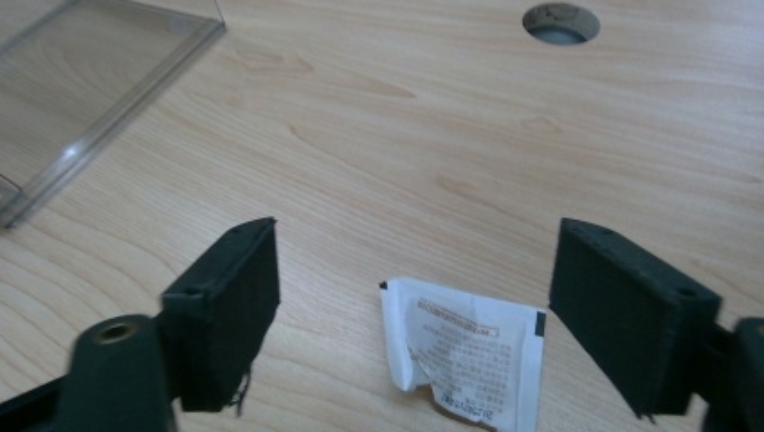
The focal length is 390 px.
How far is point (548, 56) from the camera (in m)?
0.24
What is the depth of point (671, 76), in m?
0.23
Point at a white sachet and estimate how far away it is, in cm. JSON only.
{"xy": [465, 337], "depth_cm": 15.4}
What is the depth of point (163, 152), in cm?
22.4
